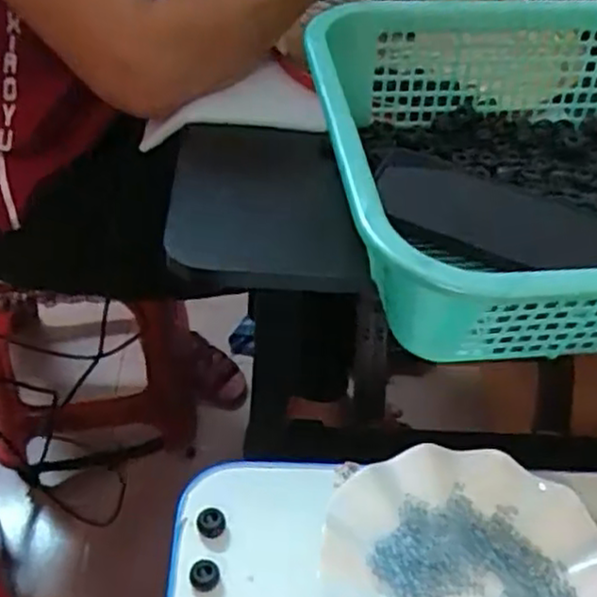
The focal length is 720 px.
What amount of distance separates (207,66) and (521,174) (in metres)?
0.27

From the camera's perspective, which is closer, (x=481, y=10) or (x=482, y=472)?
(x=482, y=472)

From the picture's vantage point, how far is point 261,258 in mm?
492

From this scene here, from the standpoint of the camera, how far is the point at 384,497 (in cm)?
45.7

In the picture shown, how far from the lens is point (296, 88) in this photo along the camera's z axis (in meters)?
0.64

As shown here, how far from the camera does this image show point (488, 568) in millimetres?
439

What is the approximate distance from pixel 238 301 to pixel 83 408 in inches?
23.22

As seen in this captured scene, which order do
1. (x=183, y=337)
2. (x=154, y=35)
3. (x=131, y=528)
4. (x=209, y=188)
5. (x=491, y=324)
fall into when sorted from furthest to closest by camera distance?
(x=183, y=337)
(x=131, y=528)
(x=154, y=35)
(x=209, y=188)
(x=491, y=324)

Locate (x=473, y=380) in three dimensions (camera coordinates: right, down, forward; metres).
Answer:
(0.330, 0.155, 1.372)

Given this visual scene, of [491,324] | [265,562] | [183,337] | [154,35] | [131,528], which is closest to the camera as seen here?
[491,324]

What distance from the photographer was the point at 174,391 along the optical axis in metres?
1.32

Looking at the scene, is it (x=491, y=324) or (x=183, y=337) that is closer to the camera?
(x=491, y=324)

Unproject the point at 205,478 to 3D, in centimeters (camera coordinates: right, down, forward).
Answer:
(-6.1, 11.8, 47.2)

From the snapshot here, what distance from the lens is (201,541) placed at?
1.465 feet

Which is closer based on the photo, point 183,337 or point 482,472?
point 482,472

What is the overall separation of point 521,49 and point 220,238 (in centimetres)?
29.5

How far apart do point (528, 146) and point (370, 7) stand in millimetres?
164

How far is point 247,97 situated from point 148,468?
865 mm

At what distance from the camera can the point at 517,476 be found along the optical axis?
47.2 centimetres

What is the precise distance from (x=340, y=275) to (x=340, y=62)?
0.18m

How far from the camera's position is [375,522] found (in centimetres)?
44.6

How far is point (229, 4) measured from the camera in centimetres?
60.7

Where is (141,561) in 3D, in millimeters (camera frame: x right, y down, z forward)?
(-282, 473, 1285)
